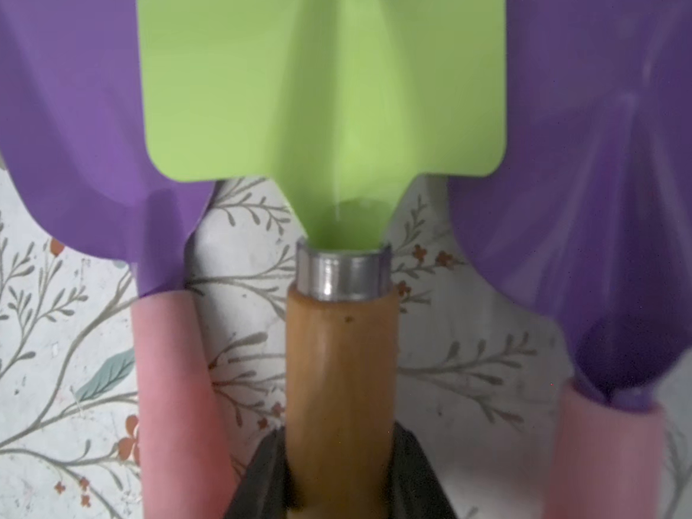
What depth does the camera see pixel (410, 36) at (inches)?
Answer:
2.9 inches, roughly.
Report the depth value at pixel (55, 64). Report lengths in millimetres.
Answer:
It's 117 millimetres away.
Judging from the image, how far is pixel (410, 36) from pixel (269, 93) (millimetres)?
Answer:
Close to 30 millimetres.
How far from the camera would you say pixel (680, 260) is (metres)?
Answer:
Close to 0.087 metres.
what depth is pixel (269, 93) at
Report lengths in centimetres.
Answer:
7.6 centimetres.
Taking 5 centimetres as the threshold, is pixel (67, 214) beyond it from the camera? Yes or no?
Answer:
yes
